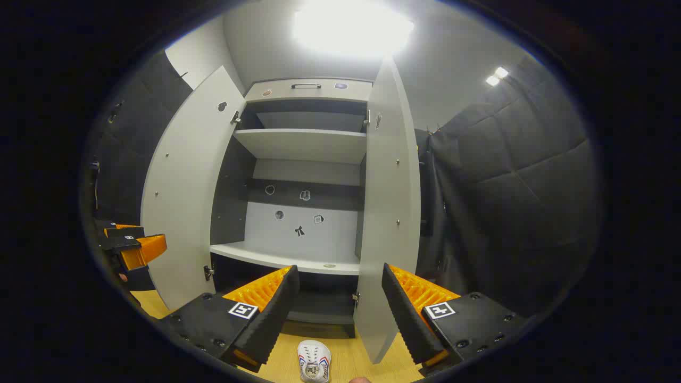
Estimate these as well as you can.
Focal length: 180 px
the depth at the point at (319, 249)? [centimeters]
66.5
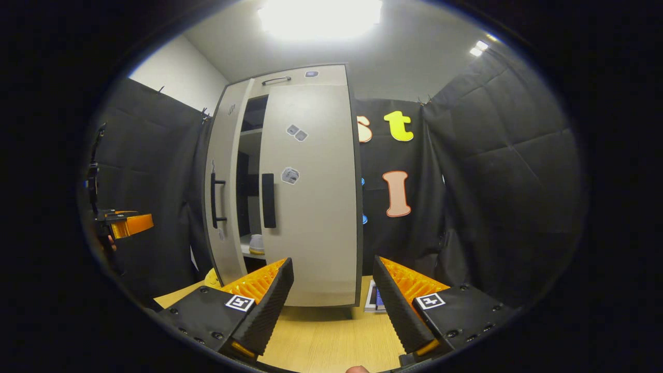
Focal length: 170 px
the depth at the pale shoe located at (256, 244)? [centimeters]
42.6
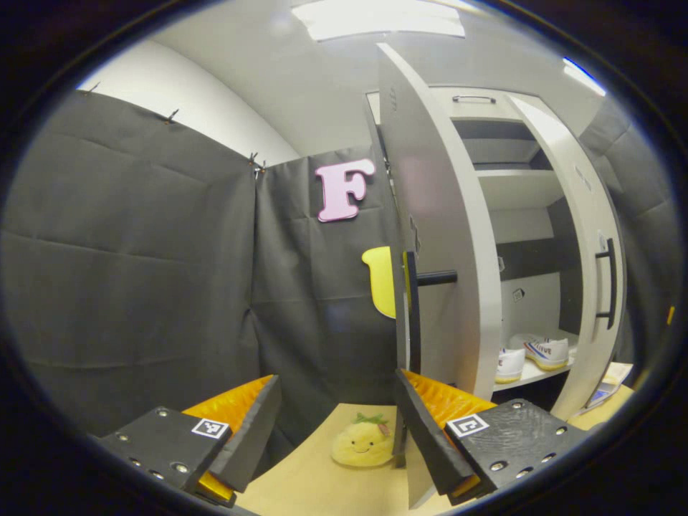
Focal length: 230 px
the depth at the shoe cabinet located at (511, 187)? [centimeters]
43.3
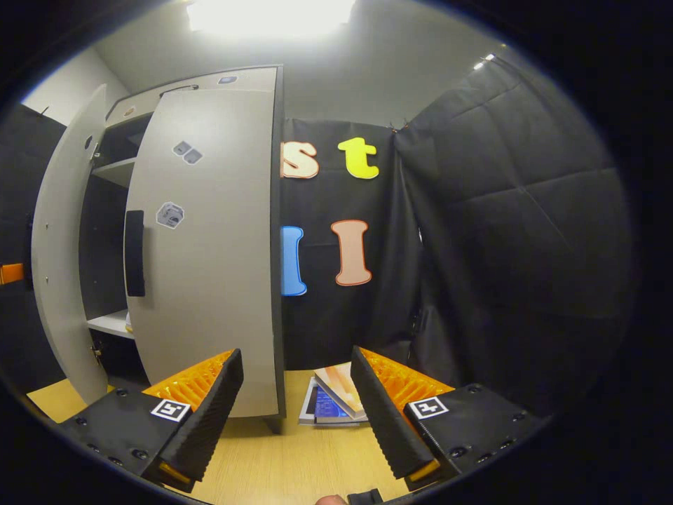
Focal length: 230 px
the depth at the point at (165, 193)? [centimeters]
26.7
